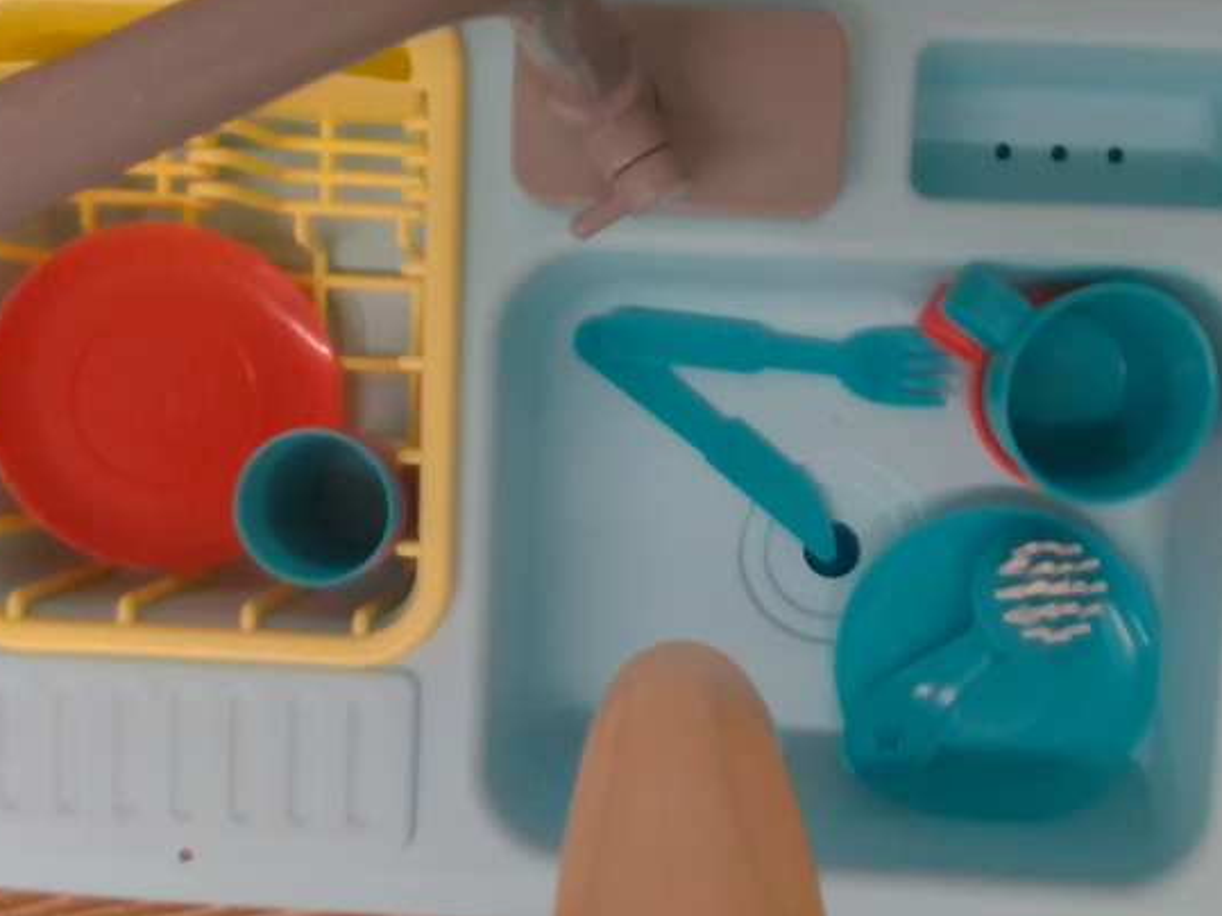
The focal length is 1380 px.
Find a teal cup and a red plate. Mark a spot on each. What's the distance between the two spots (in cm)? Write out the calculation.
Teal cup: pixel (320, 497), depth: about 41.3 cm
Red plate: pixel (155, 350), depth: about 40.8 cm
Gap in the image plane: about 6.3 cm
Depth gap = 41.3 - 40.8 = 0.5 cm
Straight-line distance = sqrt(gap in the image plane^2 + depth gap^2) = sqrt(6.3^2 + 0.5^2) = 6.3 cm
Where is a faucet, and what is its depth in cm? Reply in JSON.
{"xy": [205, 60], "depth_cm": 20.0}
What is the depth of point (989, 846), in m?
0.41
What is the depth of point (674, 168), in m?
0.32
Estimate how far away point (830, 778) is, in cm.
43.5
